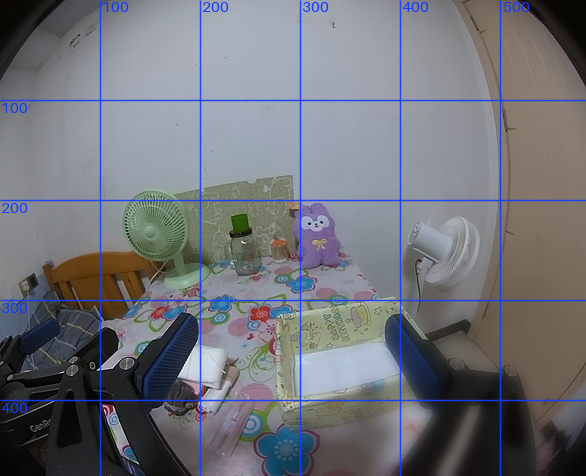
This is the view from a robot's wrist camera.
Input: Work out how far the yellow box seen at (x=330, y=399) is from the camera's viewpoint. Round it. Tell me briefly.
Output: 19 centimeters.
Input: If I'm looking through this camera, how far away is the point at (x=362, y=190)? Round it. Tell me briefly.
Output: Estimated at 77 centimeters.
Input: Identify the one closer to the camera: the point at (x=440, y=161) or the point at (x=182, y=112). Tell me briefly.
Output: It's the point at (x=182, y=112).
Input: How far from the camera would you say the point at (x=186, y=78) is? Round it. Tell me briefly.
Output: Depth: 57 centimeters.
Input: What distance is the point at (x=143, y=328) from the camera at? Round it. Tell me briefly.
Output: Estimated at 46 centimeters.
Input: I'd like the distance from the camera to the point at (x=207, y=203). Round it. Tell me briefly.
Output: It's roughly 75 centimeters from the lens.
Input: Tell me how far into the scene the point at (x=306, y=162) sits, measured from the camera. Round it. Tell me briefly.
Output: That's 72 centimeters.
